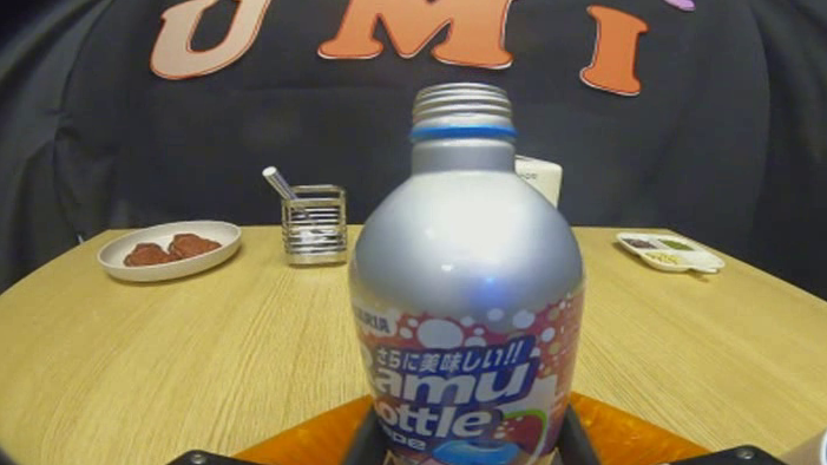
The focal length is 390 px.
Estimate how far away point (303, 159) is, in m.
0.55
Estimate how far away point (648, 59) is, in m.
0.55
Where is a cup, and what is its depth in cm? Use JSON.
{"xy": [316, 210], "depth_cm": 38.8}
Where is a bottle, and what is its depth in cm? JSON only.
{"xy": [468, 277], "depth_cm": 8.2}
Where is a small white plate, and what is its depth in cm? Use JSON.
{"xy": [217, 230], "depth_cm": 43.0}
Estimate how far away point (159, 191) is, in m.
0.52
